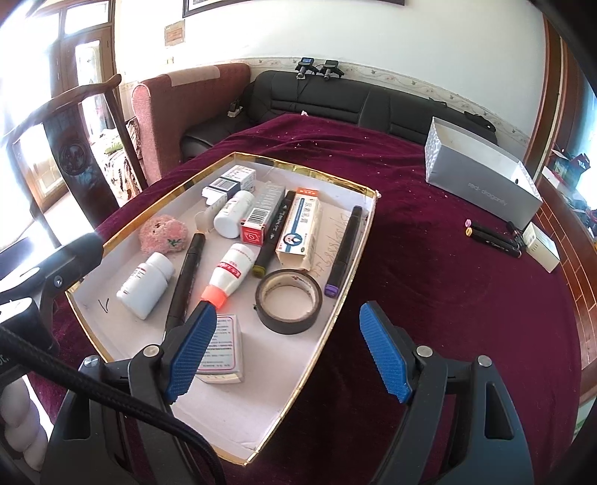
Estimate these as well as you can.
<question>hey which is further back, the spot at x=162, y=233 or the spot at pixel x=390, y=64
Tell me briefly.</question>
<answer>The spot at pixel x=390, y=64.</answer>
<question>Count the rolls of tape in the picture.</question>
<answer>One roll</answer>
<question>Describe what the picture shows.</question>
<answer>A gripper with blue pads is open over a table covered in dark maroon cloth, with a white, gold-edged box lid holding bottles, markers, small boxes and a roll of tape, and a sofa in the background.</answer>
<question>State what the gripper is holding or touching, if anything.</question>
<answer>The gripper is open and isn't holding anything.</answer>
